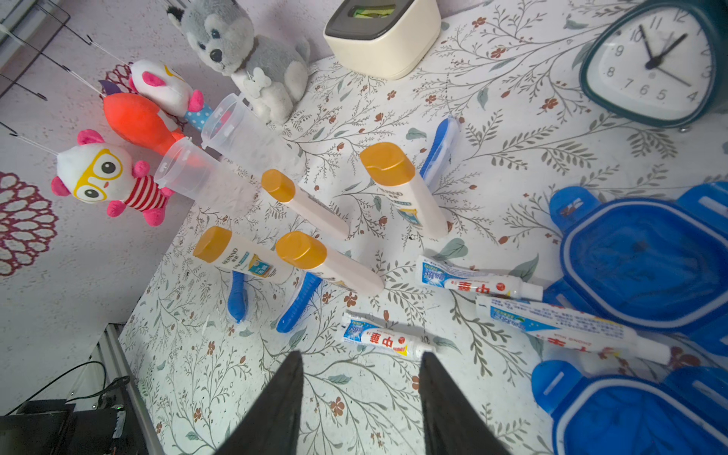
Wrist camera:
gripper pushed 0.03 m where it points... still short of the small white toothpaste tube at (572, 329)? Yes.
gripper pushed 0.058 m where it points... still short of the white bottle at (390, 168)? Yes.
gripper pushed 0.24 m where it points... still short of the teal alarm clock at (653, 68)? No.
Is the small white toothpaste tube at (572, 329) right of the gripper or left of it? I'm going with right.
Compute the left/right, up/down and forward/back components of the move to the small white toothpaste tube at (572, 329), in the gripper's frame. You'd move 14.2 cm to the right, 4.9 cm down and 6.2 cm forward.
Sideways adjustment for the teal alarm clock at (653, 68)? About 21.1 cm to the right, I think.
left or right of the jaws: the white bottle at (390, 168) Right, judging by the image.
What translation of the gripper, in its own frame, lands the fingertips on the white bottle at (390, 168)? The fingertips will meet the white bottle at (390, 168) after a gripper-frame move of 1.9 cm to the right, 4.1 cm up and 11.0 cm forward.
